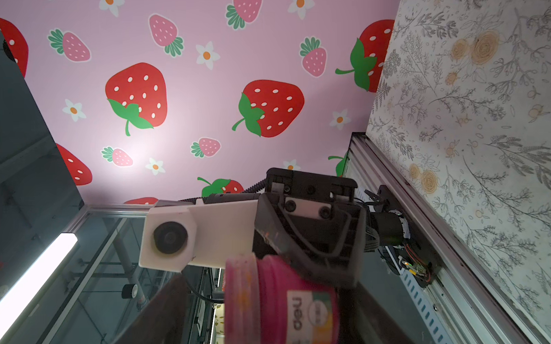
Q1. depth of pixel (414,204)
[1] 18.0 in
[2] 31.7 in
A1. 1

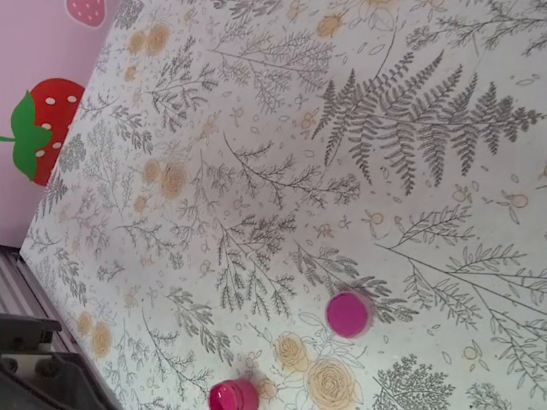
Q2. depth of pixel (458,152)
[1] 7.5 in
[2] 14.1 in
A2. 2

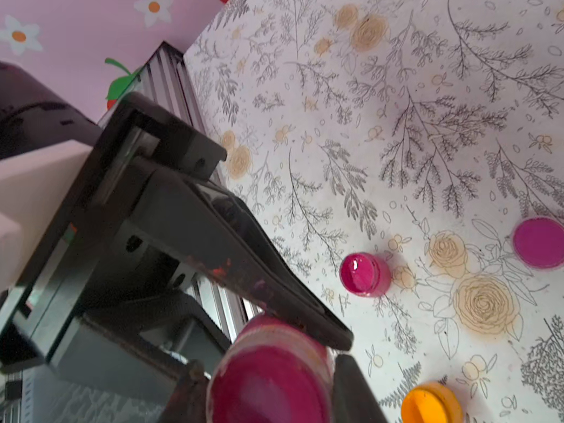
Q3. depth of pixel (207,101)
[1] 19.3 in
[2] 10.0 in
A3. 1

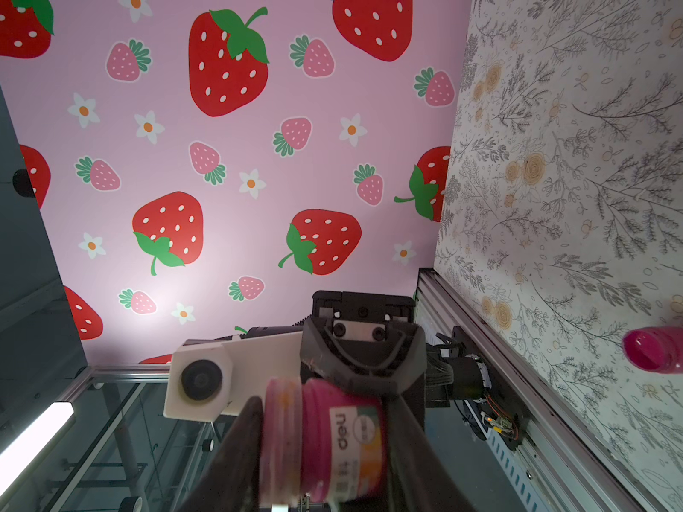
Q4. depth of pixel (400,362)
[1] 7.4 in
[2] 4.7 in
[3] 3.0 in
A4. 2

